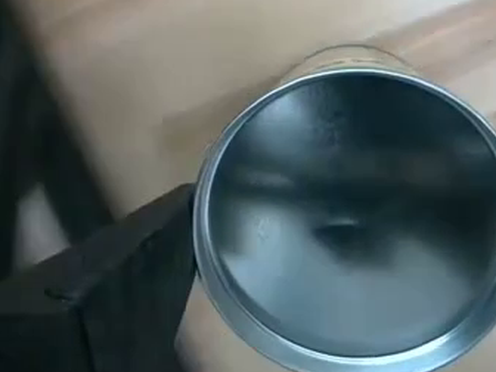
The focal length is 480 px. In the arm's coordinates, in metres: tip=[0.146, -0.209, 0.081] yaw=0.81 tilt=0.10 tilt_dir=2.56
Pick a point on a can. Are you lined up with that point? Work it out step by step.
Can: pixel (359, 213)
Where the gripper would land: (352, 204)
Error right in the image ~ 0.001 m
Error up in the image ~ 0.001 m
Image right, in the arm's axes = (cos(yaw), sin(yaw)) = (cos(0.81), sin(0.81)) = (0.689, 0.724)
Image up, in the arm's axes = (-sin(yaw), cos(yaw)) = (-0.724, 0.689)
Move = error right * image right + error up * image up = 0.001 * (0.689, 0.724) + 0.001 * (-0.724, 0.689) = (0.000, 0.001) m
Target = tip + move = (0.146, -0.209) + (0.000, 0.001) = (0.146, -0.208) m
Distance to move = sqrt(0.000**2 + 0.001**2) = 0.001 m
Lined up (within 0.02 m)? 0.001 < 0.02, so yes
